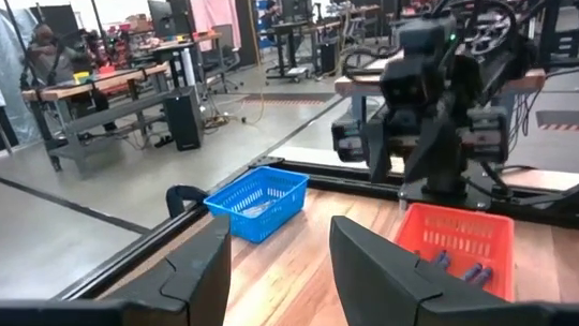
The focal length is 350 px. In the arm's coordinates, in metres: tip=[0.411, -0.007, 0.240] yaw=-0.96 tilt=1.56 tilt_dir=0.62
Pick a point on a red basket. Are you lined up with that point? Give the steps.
Red basket: at (473, 234)
Where the gripper would land if lowered straight down: below the image
Gap right in the image ≈ 0.243 m
Gap up in the image ≈ 0.284 m
Image right, in the arm's axes = (cos(yaw), sin(yaw)) = (cos(-0.96), sin(-0.96)) = (0.574, -0.819)
Image up, in the arm's axes = (-sin(yaw), cos(yaw)) = (0.819, 0.574)
Move = gap right × image right + gap up × image up = 0.243 × (0.574, -0.819) + 0.284 × (0.819, 0.574) = (0.372, -0.036) m
New position = tip + move = (0.411, -0.007) + (0.372, -0.036) = (0.783, -0.043) m
Distance to move = √(0.372² + (-0.036)²) = 0.374 m
Lined up (within 0.02 m)? 0.374 ≥ 0.02, so no
